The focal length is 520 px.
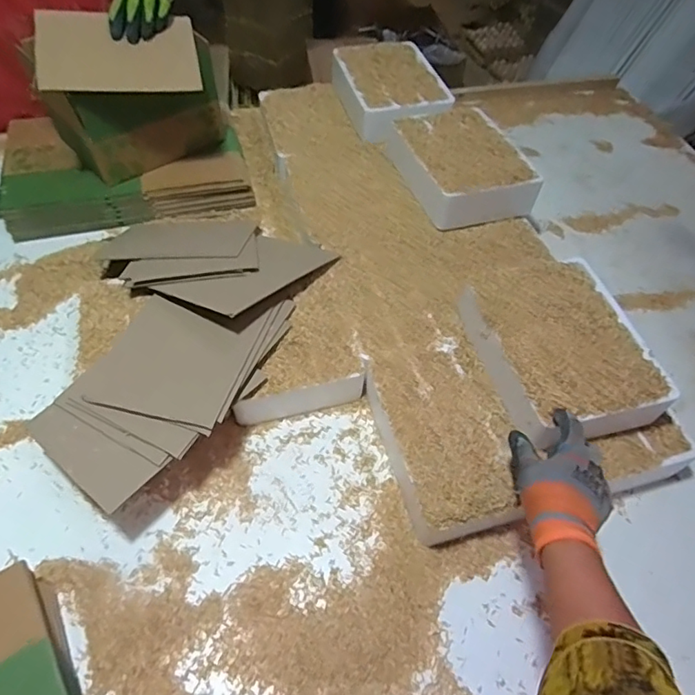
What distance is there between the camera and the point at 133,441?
2.046ft

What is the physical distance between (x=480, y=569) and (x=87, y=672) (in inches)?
17.69

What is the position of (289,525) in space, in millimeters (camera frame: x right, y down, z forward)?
(-73, 224, 658)

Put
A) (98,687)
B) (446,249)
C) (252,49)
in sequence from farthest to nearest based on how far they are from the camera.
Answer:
(252,49)
(446,249)
(98,687)

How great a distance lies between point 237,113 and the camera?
45.13 inches

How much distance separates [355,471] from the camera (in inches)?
27.80

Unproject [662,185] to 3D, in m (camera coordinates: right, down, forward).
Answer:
(0.677, -0.349, 1.127)

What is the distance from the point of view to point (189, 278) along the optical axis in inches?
30.12

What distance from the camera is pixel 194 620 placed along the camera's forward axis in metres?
0.59

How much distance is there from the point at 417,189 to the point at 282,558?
0.63m

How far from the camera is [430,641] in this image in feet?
1.94

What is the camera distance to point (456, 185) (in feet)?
2.79

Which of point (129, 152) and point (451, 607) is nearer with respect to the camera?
point (451, 607)

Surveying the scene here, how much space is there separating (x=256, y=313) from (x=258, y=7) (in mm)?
2014

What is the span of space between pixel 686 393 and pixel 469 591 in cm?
47.4

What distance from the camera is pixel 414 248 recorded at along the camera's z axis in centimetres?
85.5

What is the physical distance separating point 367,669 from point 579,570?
0.891ft

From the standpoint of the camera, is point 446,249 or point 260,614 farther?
point 446,249

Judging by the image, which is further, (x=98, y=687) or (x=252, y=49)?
(x=252, y=49)

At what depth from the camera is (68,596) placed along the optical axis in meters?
0.60

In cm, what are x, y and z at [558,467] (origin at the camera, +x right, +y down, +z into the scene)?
(20.4, 11.6, 50.7)

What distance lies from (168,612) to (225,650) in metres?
0.08

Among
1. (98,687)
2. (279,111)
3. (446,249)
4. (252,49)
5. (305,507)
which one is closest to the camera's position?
(98,687)
